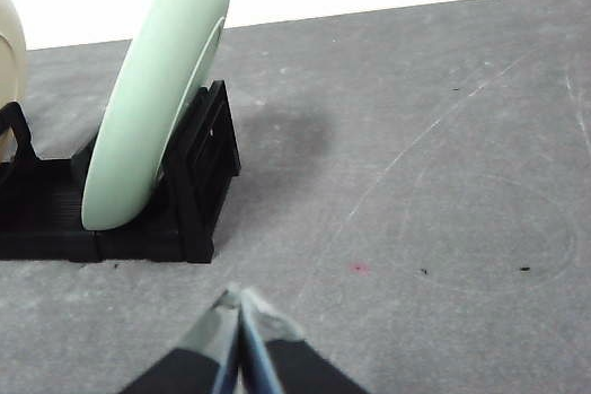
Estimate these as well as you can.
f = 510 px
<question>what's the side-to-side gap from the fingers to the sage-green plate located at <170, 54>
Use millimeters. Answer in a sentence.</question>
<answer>The lateral move that lines the hand up with the sage-green plate located at <170, 54> is 34 mm left.</answer>
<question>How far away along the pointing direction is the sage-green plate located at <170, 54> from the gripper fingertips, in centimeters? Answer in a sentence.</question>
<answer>The along-axis distance from the fingertips to the sage-green plate located at <170, 54> works out to 14.0 cm.</answer>
